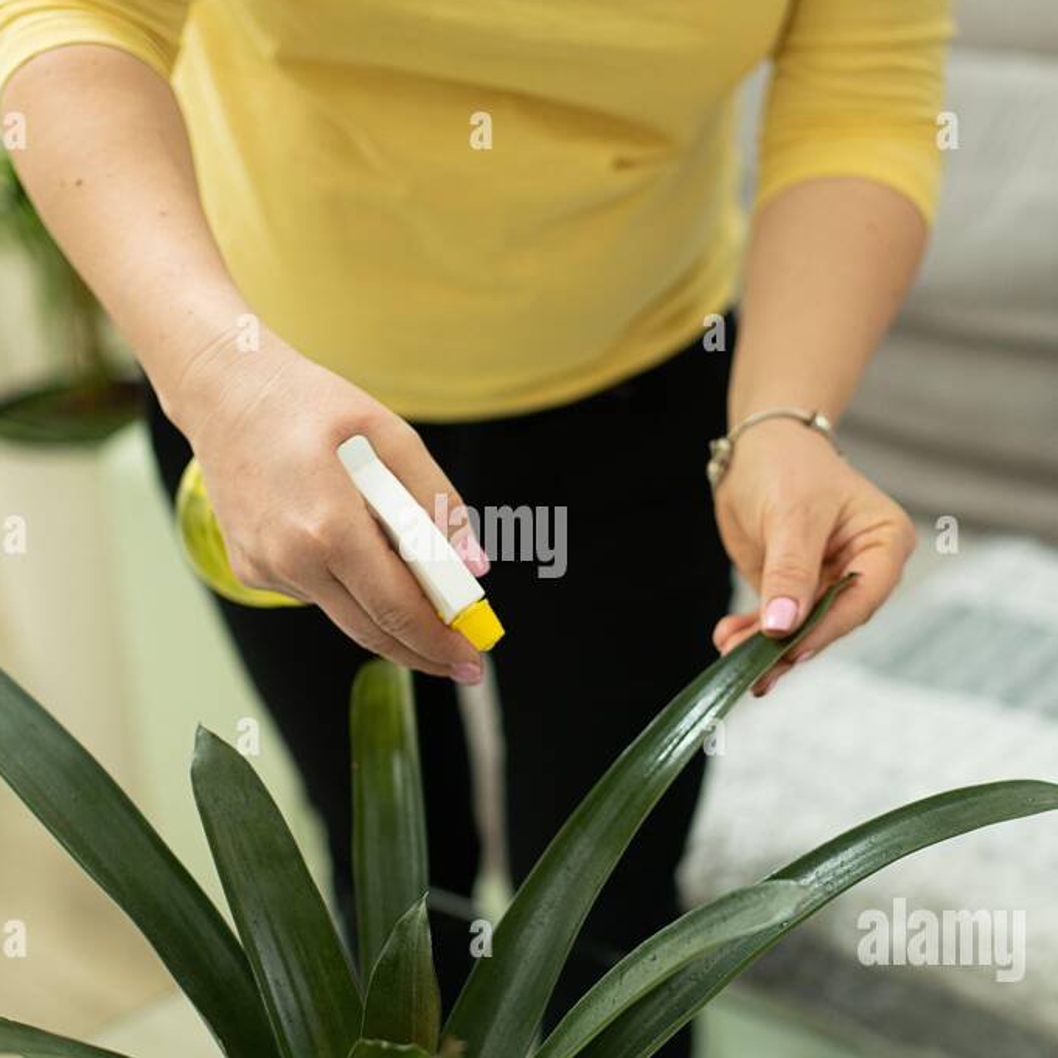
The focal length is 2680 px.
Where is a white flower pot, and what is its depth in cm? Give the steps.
Position in the image: (66, 574)
Endpoints: (45, 445), (118, 780)
Size in the image = √((118 - 45)² + (780 - 445)²) = 343 px
Actual size ≈ 35.4 cm
Depth = focal length × actual size / size in the image = 2680 × 35.4 / 343 = 276.6 cm
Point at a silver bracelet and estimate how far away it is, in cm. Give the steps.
Position in the image: (727, 438)
Endpoints: (707, 457), (825, 415)
Size in the image = √((825 - 707)² + (457 - 415)²) = 125 px
Actual size ≈ 7.1 cm
Depth = focal length × actual size / size in the image = 2680 × 7.1 / 125 = 152.2 cm
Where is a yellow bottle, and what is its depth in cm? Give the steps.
Position in the image: (396, 527)
Endpoints: (174, 511), (482, 588)
Size in the image = √((482 - 174)² + (588 - 511)²) = 317 px
Actual size ≈ 15.2 cm
Depth = focal length × actual size / size in the image = 2680 × 15.2 / 317 = 128.5 cm
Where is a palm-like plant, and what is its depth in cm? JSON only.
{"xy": [376, 1013], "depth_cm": 132.2}
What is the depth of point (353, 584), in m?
1.299
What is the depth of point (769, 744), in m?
2.150
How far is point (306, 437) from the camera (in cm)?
129.4
